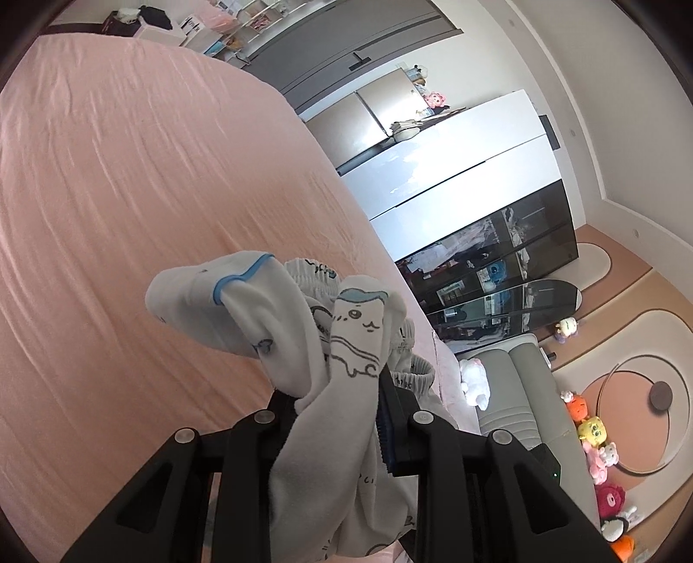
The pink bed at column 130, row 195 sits 0.222 m from the camera.
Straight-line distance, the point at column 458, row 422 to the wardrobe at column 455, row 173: 1.717 m.
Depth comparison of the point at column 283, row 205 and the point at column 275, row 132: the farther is the point at column 275, row 132.
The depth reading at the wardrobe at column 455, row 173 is 1.764 m.
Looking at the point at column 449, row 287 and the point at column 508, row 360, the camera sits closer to the point at column 508, row 360.
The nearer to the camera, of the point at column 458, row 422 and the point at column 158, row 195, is the point at column 158, row 195.
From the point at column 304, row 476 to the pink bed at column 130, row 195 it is 0.330 m.
